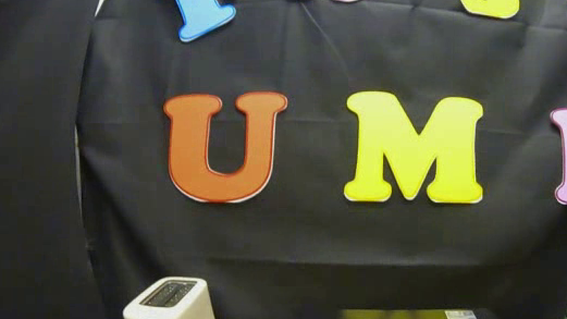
camera depth of the spot at (344, 290): 28 inches
camera-nearest of the spot at (118, 65) and the spot at (529, 308): the spot at (529, 308)
direct distance the spot at (118, 65)–the spot at (181, 249): 22 inches
3D distance between the spot at (130, 22) and the spot at (529, 308): 53 inches
range to the spot at (130, 22): 33 inches
